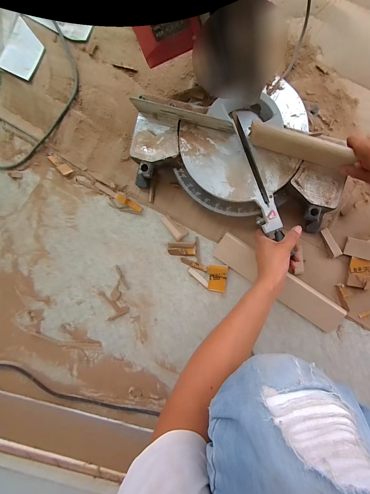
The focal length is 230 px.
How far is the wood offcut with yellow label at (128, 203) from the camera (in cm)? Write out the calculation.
Edges: (115, 195), (142, 210)
Real size: about 7.6 cm
Size in the image = sqrt((142 - 115)^2 + (210 - 195)^2) = 31 px
Distance = focal length * real size / size in the image = 230 * 7.6 / 31 = 56.4 cm
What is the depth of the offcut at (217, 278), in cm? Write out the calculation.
Edges: (217, 265), (217, 292)
Real size: about 6.8 cm
Size in the image = 292 - 265 = 27 px
Distance = focal length * real size / size in the image = 230 * 6.8 / 27 = 57.9 cm
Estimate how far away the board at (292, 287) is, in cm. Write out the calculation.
Edges: (218, 242), (340, 324)
Real size: about 35.8 cm
Size in the image = sqrt((340 - 218)^2 + (324 - 242)^2) = 147 px
Distance = focal length * real size / size in the image = 230 * 35.8 / 147 = 56.0 cm
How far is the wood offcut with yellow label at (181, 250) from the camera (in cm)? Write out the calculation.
Edges: (166, 248), (195, 249)
Real size: about 7.1 cm
Size in the image = sqrt((195 - 166)^2 + (249 - 248)^2) = 29 px
Distance = focal length * real size / size in the image = 230 * 7.1 / 29 = 56.3 cm
